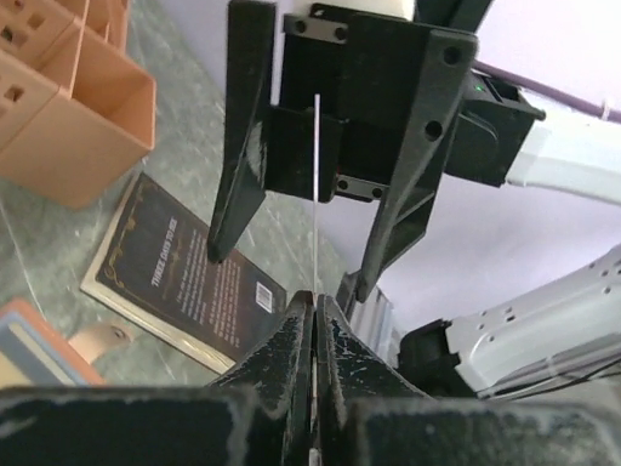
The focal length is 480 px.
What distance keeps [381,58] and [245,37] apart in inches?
2.53

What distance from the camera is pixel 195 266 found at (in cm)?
43.0

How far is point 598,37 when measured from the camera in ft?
1.884

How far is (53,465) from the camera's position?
3.3cm

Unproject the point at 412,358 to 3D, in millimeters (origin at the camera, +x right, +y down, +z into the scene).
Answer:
(107, 131, 491)

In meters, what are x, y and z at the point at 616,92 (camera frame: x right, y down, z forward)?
(0.388, -0.178, 0.593)

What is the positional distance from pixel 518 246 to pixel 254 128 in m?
0.605

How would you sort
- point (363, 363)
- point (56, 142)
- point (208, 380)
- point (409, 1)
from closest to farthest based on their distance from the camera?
point (363, 363) < point (409, 1) < point (56, 142) < point (208, 380)

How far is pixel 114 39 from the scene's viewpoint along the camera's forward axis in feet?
1.481

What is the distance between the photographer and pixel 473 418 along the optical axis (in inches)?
1.34

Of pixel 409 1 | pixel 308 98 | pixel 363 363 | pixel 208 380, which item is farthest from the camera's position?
pixel 208 380

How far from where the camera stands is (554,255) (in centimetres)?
71.0

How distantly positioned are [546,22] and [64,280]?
23.73 inches

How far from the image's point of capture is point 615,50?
1.886ft

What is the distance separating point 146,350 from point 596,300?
0.375 meters

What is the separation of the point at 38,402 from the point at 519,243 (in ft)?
2.499

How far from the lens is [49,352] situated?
0.285m

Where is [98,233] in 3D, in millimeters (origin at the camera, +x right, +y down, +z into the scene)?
(-166, 1, 376)

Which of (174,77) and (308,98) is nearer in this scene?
(308,98)

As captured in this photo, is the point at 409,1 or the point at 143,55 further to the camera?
the point at 143,55

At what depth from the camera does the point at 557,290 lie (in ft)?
1.416

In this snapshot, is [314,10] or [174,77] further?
[174,77]

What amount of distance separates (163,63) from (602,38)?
0.539 meters
